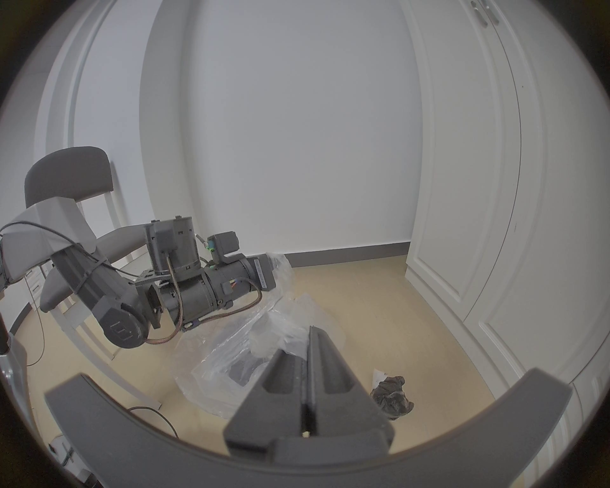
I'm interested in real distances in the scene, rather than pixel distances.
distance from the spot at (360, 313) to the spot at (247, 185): 75.1 centimetres
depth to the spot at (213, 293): 18.3 centimetres
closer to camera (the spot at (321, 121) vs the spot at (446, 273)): the spot at (446, 273)
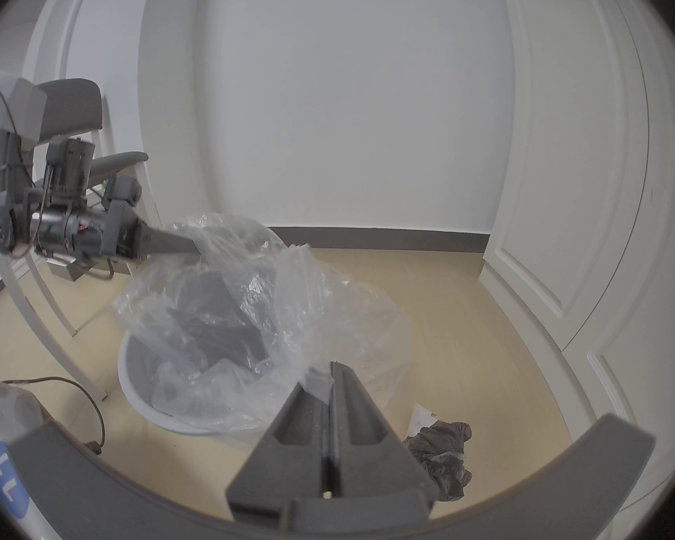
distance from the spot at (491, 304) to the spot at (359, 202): 56.8 centimetres
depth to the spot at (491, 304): 54.4 centimetres
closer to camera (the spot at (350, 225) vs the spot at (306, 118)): the spot at (306, 118)
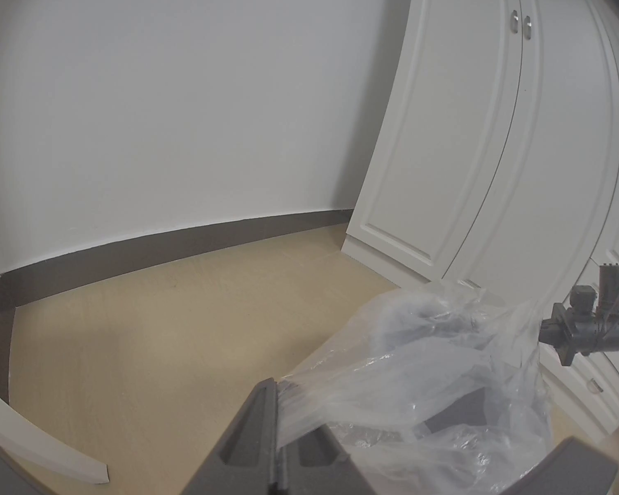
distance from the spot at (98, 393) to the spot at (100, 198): 38.7 centimetres
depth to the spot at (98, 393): 17.9 centimetres
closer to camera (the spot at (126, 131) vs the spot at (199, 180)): the spot at (126, 131)
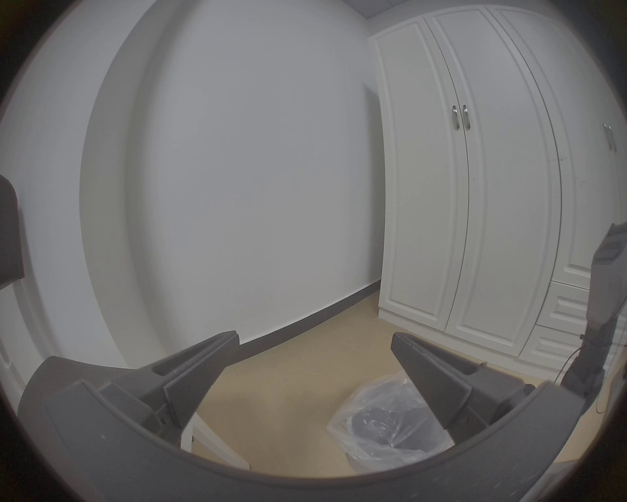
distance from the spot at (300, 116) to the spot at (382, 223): 89.0 centimetres
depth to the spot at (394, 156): 72.7 centimetres
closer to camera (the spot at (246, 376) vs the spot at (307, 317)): the spot at (246, 376)
